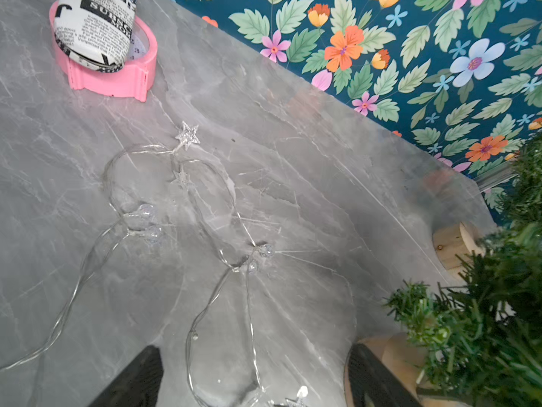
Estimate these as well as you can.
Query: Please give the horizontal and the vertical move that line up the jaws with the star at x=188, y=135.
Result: left by 3.6in, then up by 1.0in
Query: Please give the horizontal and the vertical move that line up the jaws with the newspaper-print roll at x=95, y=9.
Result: left by 6.1in, then up by 5.5in
